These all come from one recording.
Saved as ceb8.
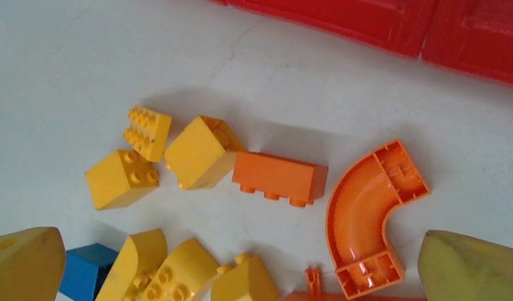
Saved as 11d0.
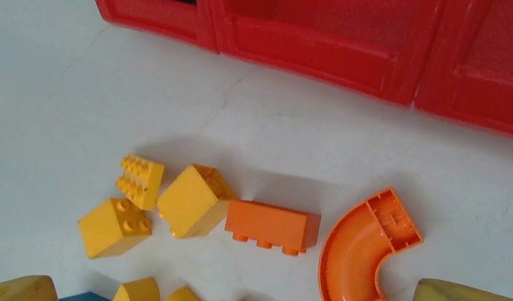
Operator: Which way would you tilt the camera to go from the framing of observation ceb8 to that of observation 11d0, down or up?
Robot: Up
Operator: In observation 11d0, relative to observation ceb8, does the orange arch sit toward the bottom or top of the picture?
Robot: Bottom
